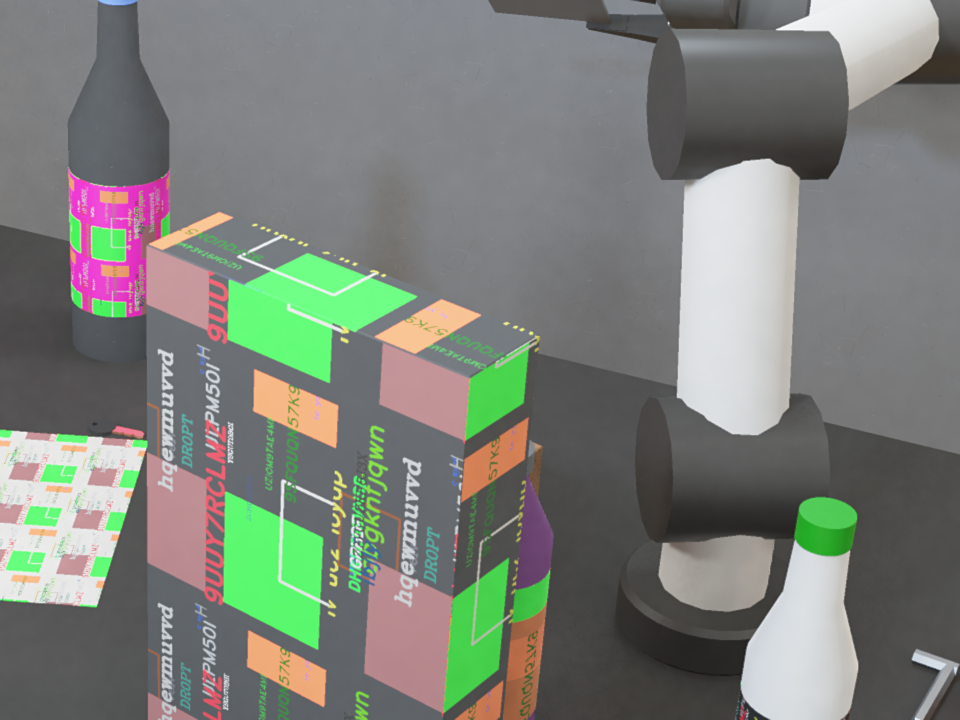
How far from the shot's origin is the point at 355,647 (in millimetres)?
1111

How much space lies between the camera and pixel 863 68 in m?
1.425

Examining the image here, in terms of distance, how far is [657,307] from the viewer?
205.5cm

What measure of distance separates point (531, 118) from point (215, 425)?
0.959 metres

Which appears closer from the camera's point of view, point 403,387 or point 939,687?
point 403,387

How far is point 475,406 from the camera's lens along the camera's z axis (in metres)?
1.009

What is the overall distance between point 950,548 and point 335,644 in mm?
561

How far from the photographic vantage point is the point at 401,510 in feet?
3.458

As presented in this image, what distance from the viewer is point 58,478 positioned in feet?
4.915

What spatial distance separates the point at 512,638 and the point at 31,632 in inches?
12.65

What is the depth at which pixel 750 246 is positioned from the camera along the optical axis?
1.280 metres

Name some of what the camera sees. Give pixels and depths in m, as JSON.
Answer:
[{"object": "bottle", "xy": [806, 627], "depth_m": 1.107}]

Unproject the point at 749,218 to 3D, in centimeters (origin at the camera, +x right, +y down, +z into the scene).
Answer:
(16.3, -8.5, 127.6)

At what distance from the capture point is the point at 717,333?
1293mm

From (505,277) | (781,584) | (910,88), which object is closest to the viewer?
(781,584)

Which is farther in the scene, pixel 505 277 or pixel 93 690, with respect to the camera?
pixel 505 277

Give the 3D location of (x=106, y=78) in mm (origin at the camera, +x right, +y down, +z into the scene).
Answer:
(-276, -208, 1559)

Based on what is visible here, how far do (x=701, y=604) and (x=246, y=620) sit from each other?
0.333 meters
